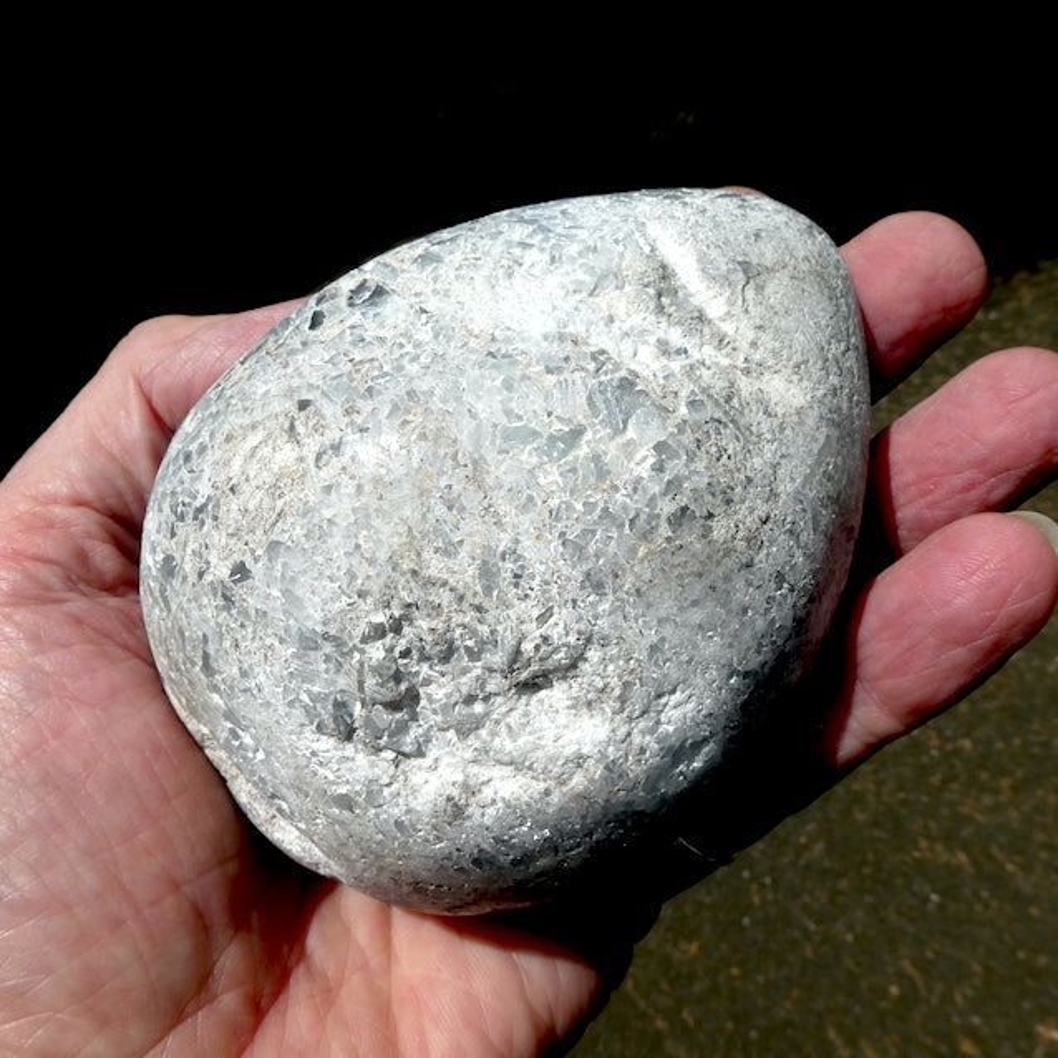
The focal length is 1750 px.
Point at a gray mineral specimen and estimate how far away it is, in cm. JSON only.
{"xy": [511, 534], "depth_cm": 22.0}
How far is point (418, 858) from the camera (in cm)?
22.8
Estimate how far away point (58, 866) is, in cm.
24.0
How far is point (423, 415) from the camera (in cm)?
22.4
